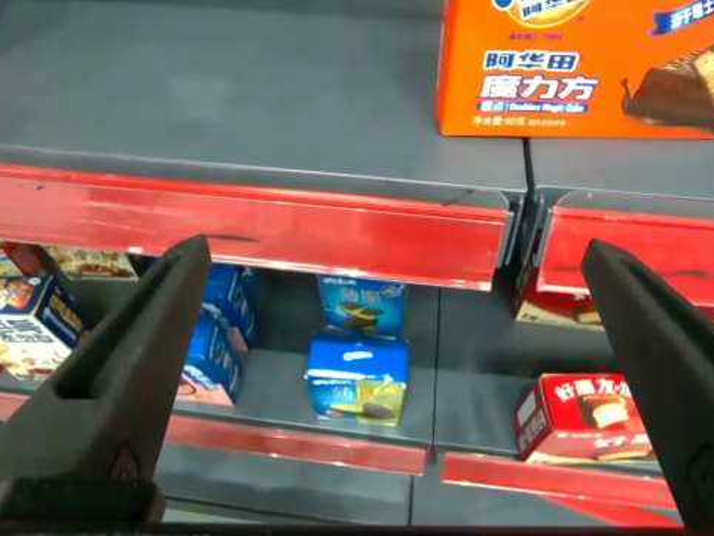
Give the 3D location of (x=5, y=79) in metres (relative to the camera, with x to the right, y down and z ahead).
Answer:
(-0.195, -0.105, 0.271)

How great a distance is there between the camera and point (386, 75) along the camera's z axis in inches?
10.54

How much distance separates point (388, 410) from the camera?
1.736 feet

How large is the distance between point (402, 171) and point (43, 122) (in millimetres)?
185

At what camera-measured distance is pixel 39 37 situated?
0.294m

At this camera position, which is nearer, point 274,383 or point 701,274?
point 701,274

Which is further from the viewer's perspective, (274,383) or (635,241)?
(274,383)

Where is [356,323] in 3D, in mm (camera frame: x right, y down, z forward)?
(-1, 69, 601)

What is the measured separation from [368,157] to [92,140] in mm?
136

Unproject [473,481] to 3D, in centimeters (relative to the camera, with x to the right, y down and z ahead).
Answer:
(13.8, 25.3, 57.4)

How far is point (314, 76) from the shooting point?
0.879ft

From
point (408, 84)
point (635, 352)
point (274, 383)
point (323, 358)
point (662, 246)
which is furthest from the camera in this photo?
point (274, 383)

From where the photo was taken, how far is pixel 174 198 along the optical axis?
0.762ft

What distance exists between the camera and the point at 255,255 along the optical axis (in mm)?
246

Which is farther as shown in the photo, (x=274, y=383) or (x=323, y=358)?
(x=274, y=383)

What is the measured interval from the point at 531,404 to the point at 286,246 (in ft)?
1.259

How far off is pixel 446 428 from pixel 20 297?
1.573 ft

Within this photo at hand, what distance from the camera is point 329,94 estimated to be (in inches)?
10.17

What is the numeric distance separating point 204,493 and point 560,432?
60.5 centimetres

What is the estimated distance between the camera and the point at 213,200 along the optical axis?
0.230 m

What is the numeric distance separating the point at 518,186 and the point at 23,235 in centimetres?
25.4

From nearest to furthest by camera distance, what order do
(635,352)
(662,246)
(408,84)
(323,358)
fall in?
(635,352), (662,246), (408,84), (323,358)

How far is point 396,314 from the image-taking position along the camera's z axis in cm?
57.3
